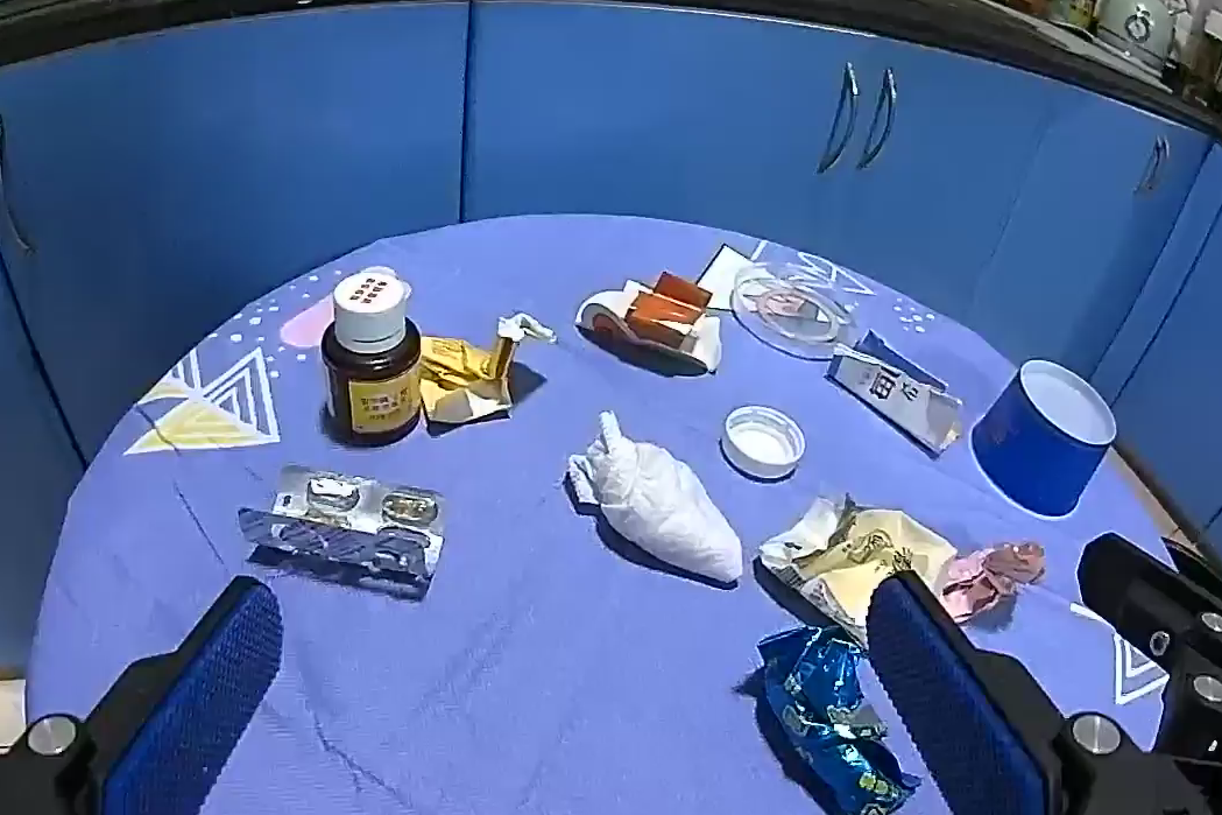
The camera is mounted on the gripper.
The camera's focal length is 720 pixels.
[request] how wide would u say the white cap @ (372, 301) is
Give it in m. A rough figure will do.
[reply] Approximately 0.03 meters.
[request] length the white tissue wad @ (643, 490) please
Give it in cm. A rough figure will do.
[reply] I'd say 8 centimeters.
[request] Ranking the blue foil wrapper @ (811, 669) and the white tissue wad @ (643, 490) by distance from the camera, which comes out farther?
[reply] The white tissue wad lies farther out.
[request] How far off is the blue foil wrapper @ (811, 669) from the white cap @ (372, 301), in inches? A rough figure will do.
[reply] About 9 inches.
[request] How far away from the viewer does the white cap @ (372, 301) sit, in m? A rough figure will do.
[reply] 0.28 meters.
